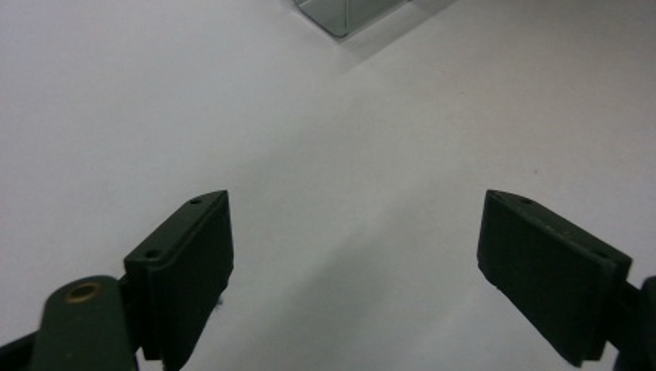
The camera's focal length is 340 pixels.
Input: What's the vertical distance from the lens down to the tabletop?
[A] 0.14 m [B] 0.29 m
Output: A
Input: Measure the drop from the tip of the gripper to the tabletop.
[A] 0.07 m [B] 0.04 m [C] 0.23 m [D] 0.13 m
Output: B
